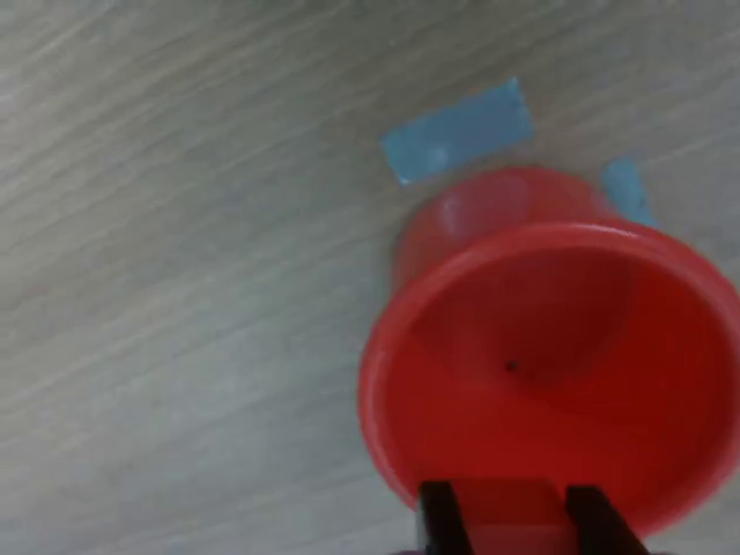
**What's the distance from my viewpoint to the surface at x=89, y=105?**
roughly 21.6 cm

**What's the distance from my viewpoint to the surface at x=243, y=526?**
roughly 28.7 cm

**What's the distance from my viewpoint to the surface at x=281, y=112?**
roughly 21.5 cm

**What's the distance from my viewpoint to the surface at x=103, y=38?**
roughly 20.8 cm

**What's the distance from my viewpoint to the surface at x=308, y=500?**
roughly 28.0 cm

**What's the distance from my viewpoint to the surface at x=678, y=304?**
roughly 19.2 cm

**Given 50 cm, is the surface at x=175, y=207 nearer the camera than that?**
yes

